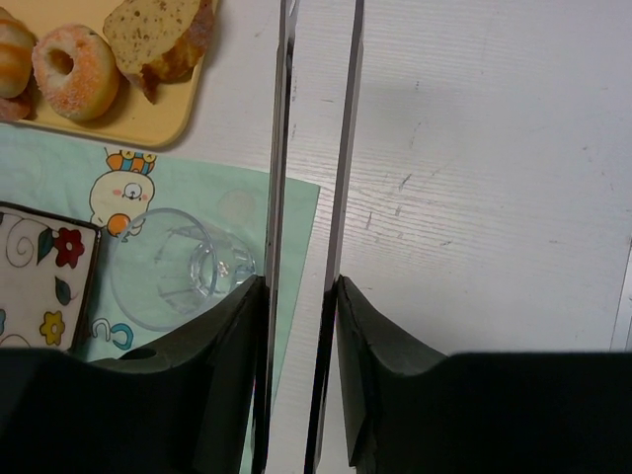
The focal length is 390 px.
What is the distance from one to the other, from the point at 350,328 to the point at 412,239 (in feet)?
0.741

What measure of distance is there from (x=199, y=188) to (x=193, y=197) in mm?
11

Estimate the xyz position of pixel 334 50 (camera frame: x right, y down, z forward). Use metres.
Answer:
(0.016, -0.168, 0.337)

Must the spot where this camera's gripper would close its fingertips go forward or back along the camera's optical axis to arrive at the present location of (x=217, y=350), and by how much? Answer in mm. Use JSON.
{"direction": "back", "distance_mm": 70}

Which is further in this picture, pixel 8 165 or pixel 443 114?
pixel 8 165

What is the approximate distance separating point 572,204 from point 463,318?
116mm

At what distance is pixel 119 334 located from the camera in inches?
14.28

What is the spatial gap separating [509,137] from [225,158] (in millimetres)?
239

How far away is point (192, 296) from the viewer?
338 mm

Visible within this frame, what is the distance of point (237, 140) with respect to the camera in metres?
0.351

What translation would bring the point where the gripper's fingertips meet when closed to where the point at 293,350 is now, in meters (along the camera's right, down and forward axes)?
(-0.013, 0.074, 0.176)

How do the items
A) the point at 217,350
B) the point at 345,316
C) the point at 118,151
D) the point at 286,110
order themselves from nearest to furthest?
the point at 217,350
the point at 345,316
the point at 286,110
the point at 118,151

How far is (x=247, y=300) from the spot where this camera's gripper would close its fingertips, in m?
0.038

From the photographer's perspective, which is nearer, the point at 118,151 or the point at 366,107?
the point at 366,107

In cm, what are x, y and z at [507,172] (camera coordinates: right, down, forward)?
(14.7, -5.4, 29.7)

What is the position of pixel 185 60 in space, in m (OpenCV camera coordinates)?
(-0.118, -0.164, 0.345)

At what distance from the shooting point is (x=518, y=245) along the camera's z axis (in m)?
0.291

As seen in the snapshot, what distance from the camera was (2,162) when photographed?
413mm

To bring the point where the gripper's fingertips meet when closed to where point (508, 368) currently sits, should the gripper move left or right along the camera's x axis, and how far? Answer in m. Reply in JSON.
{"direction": "right", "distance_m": 0.023}

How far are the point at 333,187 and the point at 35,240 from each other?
305 mm

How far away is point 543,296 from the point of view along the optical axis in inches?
11.22

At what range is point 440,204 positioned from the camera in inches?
12.06

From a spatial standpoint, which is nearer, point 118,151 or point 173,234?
point 173,234

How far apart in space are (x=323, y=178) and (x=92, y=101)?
0.736 feet

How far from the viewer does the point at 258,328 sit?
129 millimetres

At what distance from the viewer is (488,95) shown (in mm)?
304

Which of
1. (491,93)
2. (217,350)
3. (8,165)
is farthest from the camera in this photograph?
(8,165)
